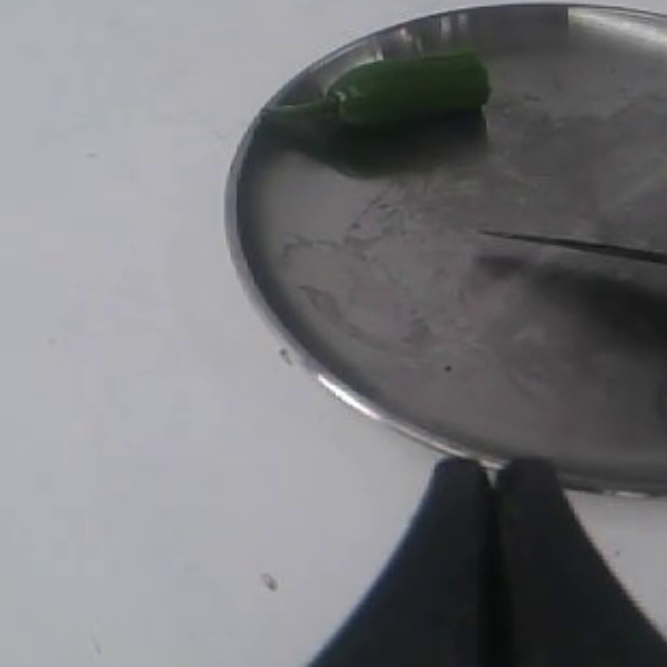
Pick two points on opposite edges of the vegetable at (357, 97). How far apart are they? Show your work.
Actual span ≈ 8.7 cm
Endpoints: (265, 113), (486, 76)
Span in pixels = √((486 − 265)² + (113 − 76)²) = 224 px
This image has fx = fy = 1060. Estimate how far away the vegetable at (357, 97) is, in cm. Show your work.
Depth = focal length × actual span ÷ span in pixels = 1060 × 8.7 ÷ 224 = 41.2 cm
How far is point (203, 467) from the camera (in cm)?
27.9
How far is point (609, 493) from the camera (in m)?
0.277
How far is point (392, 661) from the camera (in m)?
0.077
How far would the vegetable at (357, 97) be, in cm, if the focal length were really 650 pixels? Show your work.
Depth = focal length × actual span ÷ span in pixels = 650 × 8.7 ÷ 224 = 25.2 cm
